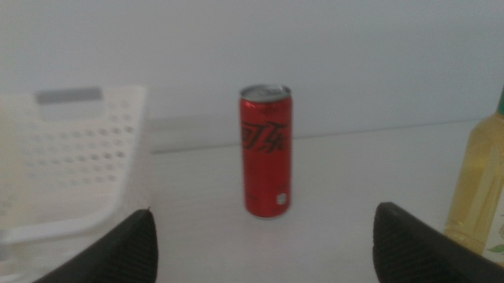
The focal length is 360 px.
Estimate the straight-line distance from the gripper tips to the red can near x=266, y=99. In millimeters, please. 243 millimetres
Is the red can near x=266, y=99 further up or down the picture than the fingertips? up
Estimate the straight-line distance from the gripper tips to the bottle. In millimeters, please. 298 millimetres
